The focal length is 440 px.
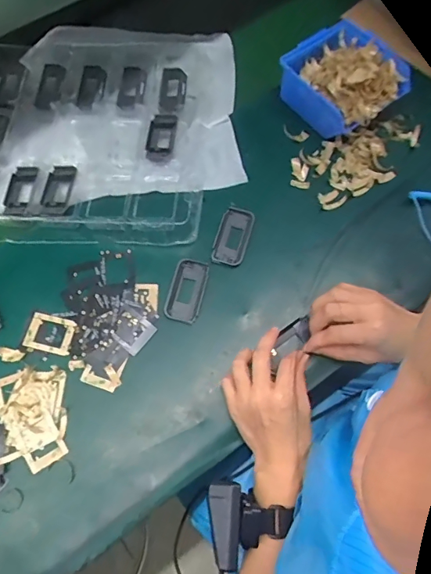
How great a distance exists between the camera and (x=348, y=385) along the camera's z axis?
2.011 ft

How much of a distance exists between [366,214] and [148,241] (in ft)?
0.919

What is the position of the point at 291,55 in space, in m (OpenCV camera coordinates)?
(0.097, -0.297, 0.562)

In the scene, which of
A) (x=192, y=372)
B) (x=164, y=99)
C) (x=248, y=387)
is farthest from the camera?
(x=164, y=99)

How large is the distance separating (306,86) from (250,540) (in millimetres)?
521

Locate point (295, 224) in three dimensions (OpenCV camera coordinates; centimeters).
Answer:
(10.1, -8.0, 55.7)

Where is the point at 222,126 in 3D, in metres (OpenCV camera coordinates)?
(0.010, -0.219, 0.595)

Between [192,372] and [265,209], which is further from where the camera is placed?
[265,209]

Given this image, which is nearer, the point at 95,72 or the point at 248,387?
the point at 248,387

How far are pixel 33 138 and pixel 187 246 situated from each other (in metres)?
0.280

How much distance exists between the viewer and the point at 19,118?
2.008ft

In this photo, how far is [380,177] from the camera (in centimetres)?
57.3

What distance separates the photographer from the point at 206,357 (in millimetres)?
493

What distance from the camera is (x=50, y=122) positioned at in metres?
0.616

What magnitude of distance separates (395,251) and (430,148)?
0.137 meters

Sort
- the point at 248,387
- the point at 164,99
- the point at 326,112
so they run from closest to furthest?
the point at 248,387
the point at 326,112
the point at 164,99

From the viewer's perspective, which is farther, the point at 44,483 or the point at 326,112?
the point at 326,112

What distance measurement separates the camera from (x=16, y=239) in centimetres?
54.2

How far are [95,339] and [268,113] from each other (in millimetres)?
372

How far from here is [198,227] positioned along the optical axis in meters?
0.542

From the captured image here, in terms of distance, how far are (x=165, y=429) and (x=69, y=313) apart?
0.172 meters

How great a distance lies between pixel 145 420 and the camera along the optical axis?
0.463 meters

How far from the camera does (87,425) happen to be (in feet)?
1.512
